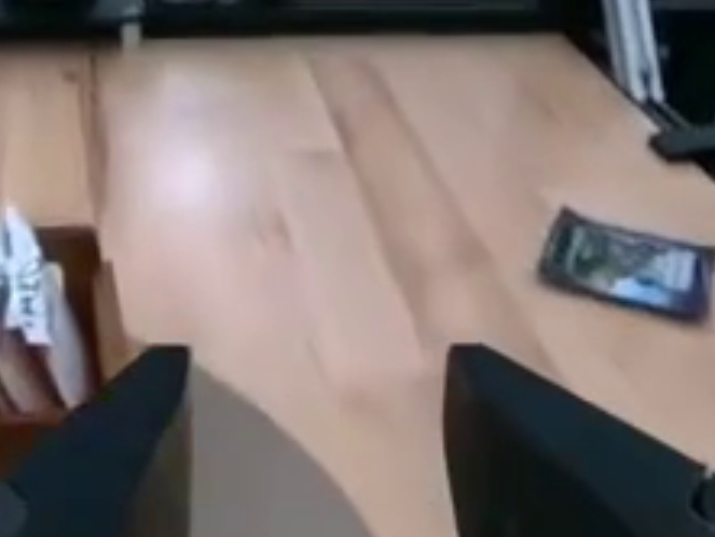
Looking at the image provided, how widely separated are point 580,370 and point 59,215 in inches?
9.76

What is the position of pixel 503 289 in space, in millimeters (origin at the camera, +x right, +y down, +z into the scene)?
(63, 9, 481)

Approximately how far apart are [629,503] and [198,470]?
0.306 metres

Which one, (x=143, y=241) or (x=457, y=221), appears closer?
(x=143, y=241)

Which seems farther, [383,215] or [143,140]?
[143,140]

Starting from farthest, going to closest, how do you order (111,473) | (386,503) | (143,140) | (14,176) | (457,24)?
(457,24)
(143,140)
(14,176)
(386,503)
(111,473)

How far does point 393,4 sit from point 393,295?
1.065 feet

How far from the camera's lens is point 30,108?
0.581 metres

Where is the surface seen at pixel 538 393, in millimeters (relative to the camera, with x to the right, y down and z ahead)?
(15, 11, 93)

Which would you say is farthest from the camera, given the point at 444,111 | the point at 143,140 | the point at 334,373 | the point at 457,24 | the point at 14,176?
the point at 457,24

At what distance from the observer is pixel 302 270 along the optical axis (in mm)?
476

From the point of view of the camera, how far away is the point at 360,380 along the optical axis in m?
0.417

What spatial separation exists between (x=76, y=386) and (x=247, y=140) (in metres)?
0.270

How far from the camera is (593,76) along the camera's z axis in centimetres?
69.6

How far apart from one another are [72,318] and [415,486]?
13.4 centimetres

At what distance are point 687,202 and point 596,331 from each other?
0.451ft

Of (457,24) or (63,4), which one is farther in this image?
(457,24)

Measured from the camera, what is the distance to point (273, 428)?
38.7 centimetres

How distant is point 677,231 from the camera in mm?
541

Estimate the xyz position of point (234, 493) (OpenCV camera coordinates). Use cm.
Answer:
(-4.3, 7.6, 35.8)

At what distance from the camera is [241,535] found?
1.129 feet

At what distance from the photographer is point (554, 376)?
434 millimetres

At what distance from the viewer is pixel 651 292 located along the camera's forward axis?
0.483 metres
